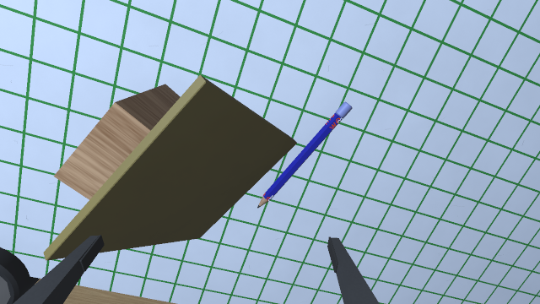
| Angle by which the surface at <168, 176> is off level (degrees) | 48 |
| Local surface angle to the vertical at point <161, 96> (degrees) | 0 |
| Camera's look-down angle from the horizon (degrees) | 70 |
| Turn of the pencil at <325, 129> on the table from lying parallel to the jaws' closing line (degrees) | 52 |
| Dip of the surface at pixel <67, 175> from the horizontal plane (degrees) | 0 |
